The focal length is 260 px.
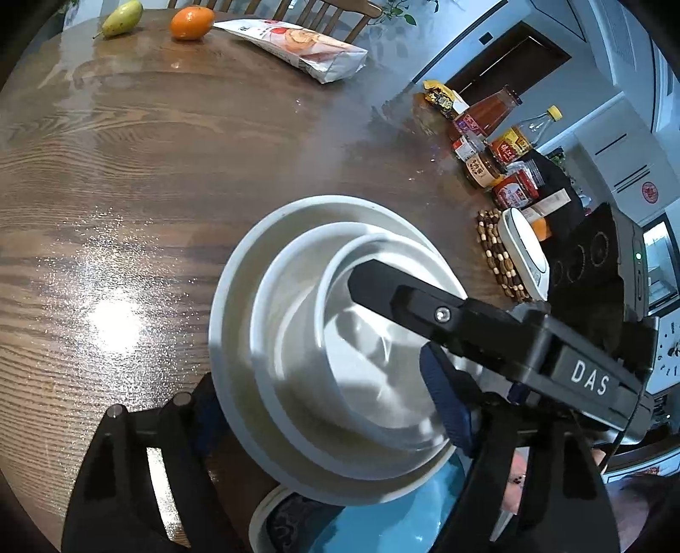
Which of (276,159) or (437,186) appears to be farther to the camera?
(437,186)

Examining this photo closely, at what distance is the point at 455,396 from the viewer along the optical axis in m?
0.078

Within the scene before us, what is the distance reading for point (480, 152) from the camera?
365mm

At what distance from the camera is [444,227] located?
0.278 metres

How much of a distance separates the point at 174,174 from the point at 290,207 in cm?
10.1

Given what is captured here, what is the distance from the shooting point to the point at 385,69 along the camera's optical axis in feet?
1.536

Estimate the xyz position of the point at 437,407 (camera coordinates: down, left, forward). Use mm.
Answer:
(51, -38, 89)

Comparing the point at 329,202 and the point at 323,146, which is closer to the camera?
the point at 329,202

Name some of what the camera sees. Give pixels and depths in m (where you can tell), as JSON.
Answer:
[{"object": "round wooden table", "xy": [169, 191], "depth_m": 0.129}, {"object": "beaded trivet", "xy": [497, 255], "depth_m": 0.306}, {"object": "white dish", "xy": [522, 251], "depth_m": 0.291}, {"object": "pear", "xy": [120, 19]}, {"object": "blue plate", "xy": [382, 523]}, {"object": "snack bag", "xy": [297, 47]}]

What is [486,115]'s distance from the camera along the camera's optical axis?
14.74 inches

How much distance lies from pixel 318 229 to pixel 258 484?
0.429 ft

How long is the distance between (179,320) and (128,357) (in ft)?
0.115

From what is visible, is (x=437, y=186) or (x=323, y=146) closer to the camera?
(x=323, y=146)

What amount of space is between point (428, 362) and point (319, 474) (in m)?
0.064

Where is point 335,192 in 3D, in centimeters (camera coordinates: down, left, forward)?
(-6.9, 0.4, 20.4)

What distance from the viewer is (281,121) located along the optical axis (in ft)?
0.669

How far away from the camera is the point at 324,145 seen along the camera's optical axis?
0.220 meters

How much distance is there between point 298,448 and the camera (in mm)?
71
